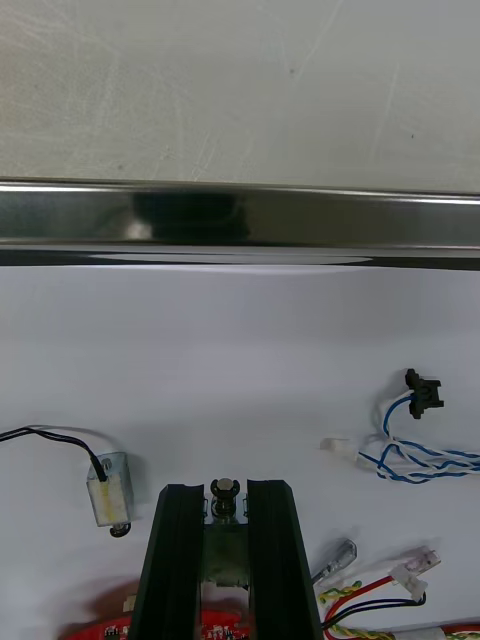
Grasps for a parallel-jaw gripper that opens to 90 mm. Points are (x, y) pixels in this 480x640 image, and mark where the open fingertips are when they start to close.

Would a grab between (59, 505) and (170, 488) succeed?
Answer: Yes

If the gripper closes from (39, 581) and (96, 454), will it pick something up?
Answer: No

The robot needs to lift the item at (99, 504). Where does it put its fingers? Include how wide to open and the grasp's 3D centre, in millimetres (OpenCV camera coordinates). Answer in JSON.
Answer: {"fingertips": [[57, 480], [164, 469]], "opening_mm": 34, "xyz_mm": [-39, 54, 127]}

